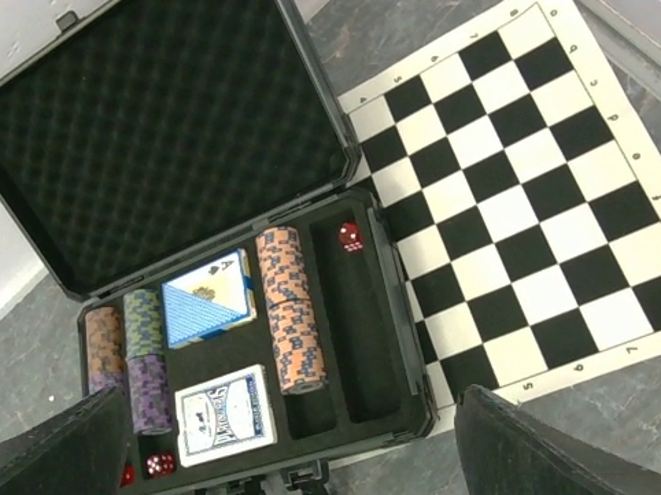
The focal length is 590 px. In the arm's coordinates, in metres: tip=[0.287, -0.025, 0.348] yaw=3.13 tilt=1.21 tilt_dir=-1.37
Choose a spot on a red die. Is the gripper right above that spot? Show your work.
Red die: at (350, 233)
Going straight down, the gripper lands at: (518, 460)
Gap right in the image ≈ -0.107 m
Gap up in the image ≈ 0.184 m
Image right, in the arm's axes = (cos(yaw), sin(yaw)) = (cos(3.13), sin(3.13)) = (-1.000, 0.012)
Image up, in the arm's axes = (-sin(yaw), cos(yaw)) = (-0.012, -1.000)
Move = gap right * image right + gap up * image up = -0.107 * (-1.000, 0.012) + 0.184 * (-0.012, -1.000) = (0.105, -0.185) m
New position = tip + move = (0.287, -0.025) + (0.105, -0.185) = (0.392, -0.210) m
Distance to move = sqrt(0.105^2 + (-0.185)^2) = 0.213 m
Lined up (within 0.02 m)? 0.213 >= 0.02, so no
